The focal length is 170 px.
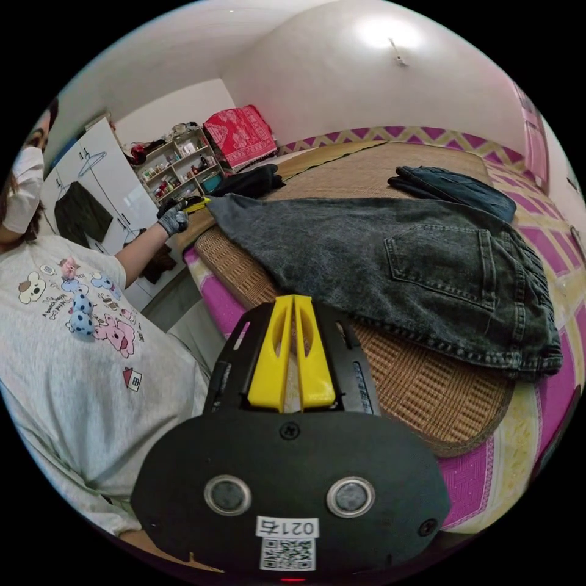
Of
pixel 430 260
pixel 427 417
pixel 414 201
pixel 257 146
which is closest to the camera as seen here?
pixel 427 417

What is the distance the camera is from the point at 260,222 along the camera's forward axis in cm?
54.4

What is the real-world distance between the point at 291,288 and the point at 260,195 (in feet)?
2.39

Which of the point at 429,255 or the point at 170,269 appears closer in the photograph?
the point at 429,255

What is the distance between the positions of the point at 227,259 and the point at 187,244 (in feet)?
1.38

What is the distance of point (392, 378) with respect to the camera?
16.8 cm

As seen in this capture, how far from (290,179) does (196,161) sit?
2.79 m

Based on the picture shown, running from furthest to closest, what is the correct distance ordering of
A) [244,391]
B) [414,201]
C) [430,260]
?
1. [414,201]
2. [430,260]
3. [244,391]

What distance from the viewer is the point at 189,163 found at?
7.025 feet

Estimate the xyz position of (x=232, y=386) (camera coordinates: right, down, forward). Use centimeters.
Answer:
(-2.6, 3.6, 6.3)

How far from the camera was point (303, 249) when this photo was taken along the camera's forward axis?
0.35m

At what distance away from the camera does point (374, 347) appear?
199 millimetres

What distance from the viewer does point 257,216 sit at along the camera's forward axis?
1.941 ft

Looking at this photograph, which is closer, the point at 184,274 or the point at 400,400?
the point at 400,400

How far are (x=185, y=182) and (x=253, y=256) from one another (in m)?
3.11

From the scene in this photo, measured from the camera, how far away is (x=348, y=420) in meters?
0.05

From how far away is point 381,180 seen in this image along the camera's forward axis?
51.9 cm

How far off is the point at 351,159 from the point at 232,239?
3.196ft

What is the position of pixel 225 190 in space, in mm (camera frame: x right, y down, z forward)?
(-362, -556, 753)

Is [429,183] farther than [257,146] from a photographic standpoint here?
No

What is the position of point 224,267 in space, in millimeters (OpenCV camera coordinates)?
(-197, -84, 451)

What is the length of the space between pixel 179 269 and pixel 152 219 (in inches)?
37.05

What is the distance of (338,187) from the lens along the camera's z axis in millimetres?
567
